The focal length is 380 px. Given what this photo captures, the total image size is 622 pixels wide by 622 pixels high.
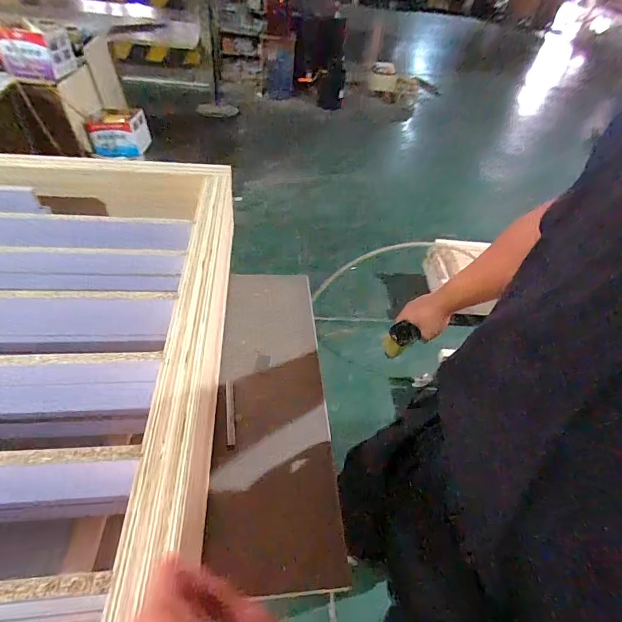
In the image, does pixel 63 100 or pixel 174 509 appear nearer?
pixel 174 509

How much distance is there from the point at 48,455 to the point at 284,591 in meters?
0.320

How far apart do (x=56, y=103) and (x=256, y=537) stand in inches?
96.37

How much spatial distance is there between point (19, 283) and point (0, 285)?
30 mm

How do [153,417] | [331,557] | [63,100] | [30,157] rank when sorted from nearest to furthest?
[153,417]
[331,557]
[30,157]
[63,100]

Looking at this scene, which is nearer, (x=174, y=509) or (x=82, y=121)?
(x=174, y=509)

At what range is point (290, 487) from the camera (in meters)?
0.564

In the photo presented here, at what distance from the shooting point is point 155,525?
34.5 centimetres

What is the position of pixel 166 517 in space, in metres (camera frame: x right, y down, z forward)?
(-0.134, 0.191, 0.352)

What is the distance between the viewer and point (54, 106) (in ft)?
6.667

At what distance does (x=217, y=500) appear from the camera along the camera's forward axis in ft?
1.752

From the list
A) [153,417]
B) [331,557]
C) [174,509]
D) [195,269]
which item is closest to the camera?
[174,509]

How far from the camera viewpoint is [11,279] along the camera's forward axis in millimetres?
618

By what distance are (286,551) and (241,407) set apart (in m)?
0.222

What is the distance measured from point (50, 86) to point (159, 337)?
220.4cm

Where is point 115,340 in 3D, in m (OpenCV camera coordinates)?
(-0.312, 0.046, 0.606)

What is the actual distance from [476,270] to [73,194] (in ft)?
2.775

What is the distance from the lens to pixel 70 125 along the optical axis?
2114mm

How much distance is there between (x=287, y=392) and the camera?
26.92 inches

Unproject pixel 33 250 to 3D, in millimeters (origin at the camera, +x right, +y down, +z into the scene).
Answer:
(-433, -94, 594)

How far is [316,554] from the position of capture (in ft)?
1.659

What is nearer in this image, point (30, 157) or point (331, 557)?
point (331, 557)

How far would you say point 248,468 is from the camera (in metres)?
0.571
